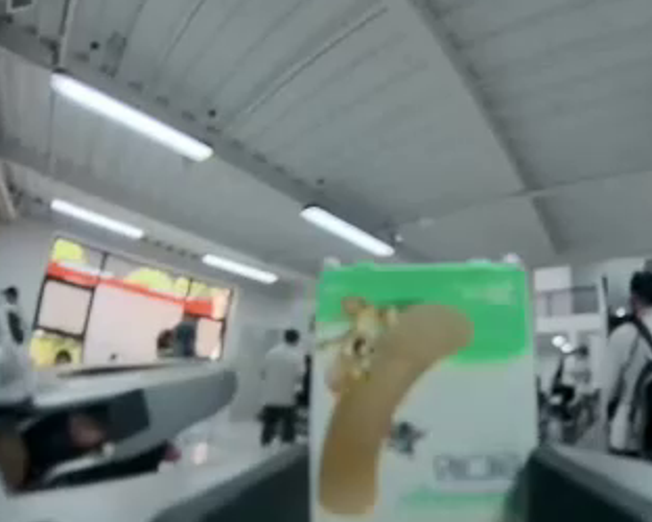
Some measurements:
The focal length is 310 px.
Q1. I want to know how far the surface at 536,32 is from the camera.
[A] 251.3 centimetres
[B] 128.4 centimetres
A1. B

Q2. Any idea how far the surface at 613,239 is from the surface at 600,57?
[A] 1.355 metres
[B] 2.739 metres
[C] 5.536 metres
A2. B

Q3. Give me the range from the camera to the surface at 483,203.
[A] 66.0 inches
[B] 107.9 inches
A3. B

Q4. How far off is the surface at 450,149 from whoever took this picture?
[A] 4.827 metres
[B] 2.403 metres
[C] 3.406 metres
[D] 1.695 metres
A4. B

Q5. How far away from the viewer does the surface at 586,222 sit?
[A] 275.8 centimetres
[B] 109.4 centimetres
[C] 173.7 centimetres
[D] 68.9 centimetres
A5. A

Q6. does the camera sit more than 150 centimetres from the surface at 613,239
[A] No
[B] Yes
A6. B

